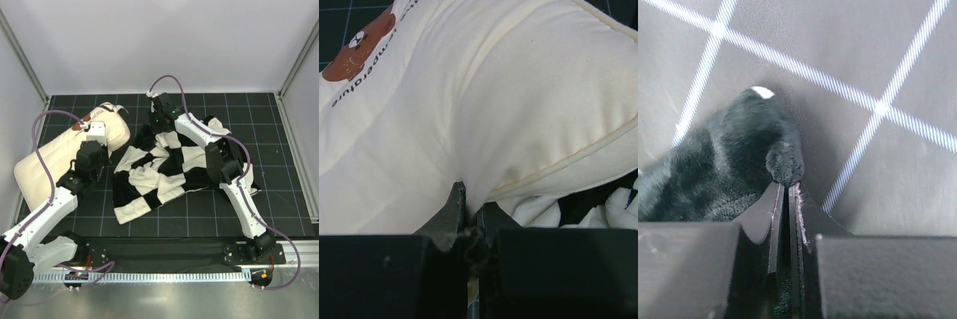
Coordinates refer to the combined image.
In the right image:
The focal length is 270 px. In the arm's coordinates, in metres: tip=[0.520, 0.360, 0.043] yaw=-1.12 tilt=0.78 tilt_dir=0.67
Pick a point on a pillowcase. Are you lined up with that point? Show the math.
Pillowcase: pixel (721, 173)
Spot straight below the gripper: (793, 177)
Offset right in the picture ≈ -0.041 m
Offset up in the picture ≈ 0.003 m
Picture right, in the arm's axes = (cos(yaw), sin(yaw)) = (cos(-1.12), sin(-1.12)) = (0.436, -0.900)
Picture up, in the arm's axes = (-sin(yaw), cos(yaw)) = (0.900, 0.436)
Move = offset right × picture right + offset up × picture up = -0.041 × (0.436, -0.900) + 0.003 × (0.900, 0.436) = (-0.015, 0.038) m
New position = tip + move = (0.520, 0.360) + (-0.015, 0.038) = (0.505, 0.398) m
Length of the move = √((-0.015)² + 0.038²) = 0.041 m
Lined up (within 0.02 m)? 0.041 ≥ 0.02, so no
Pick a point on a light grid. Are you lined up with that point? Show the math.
Light grid: pixel (902, 68)
Spot straight below the gripper: (793, 177)
Offset right in the picture ≈ 0.060 m
Offset up in the picture ≈ 0.063 m
Picture right, in the arm's axes = (cos(yaw), sin(yaw)) = (cos(-1.12), sin(-1.12)) = (0.436, -0.900)
Picture up, in the arm's axes = (-sin(yaw), cos(yaw)) = (0.900, 0.436)
Move = offset right × picture right + offset up × picture up = 0.060 × (0.436, -0.900) + 0.063 × (0.900, 0.436) = (0.083, -0.027) m
New position = tip + move = (0.520, 0.360) + (0.083, -0.027) = (0.603, 0.333) m
Length of the move = √(0.083² + (-0.027)²) = 0.087 m
Lined up (within 0.02 m)? 0.087 ≥ 0.02, so no
